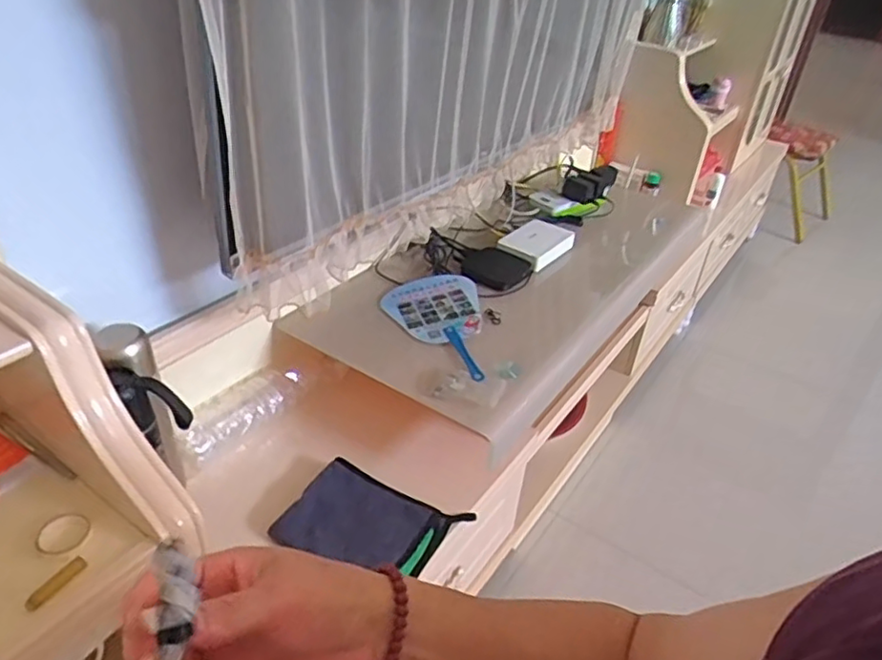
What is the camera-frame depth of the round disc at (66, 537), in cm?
55.6
